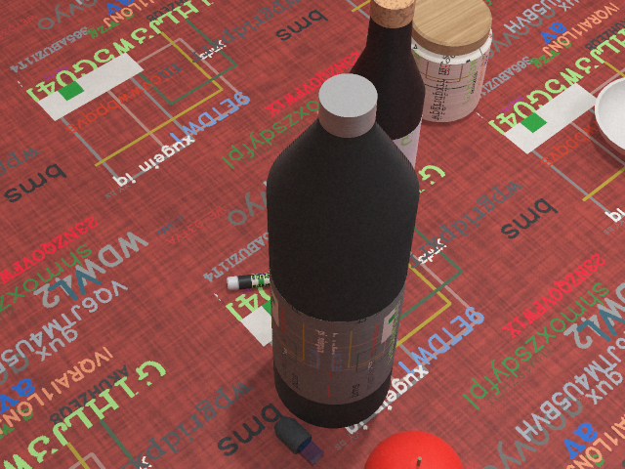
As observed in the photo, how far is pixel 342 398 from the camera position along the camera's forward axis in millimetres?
733

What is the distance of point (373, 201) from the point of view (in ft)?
1.877

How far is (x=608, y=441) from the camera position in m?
0.770

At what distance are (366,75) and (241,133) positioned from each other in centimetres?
21.2

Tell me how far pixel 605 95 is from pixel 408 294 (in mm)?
266

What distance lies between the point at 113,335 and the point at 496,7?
0.491 meters

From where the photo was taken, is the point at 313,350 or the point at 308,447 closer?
the point at 313,350

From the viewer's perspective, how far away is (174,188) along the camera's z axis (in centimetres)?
89.6

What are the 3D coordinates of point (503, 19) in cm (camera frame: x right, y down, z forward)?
(18.3, -20.6, 101.5)

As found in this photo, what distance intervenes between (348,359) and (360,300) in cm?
7.2

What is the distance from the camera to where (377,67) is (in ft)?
2.421

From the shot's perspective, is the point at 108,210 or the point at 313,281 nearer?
the point at 313,281

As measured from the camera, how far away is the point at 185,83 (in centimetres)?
96.4

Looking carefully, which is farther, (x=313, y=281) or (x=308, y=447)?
(x=308, y=447)

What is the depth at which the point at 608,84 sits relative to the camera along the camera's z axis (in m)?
0.933

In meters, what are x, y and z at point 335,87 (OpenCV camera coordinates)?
(0.012, -0.076, 0.545)

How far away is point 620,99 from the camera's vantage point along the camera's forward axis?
37.14 inches
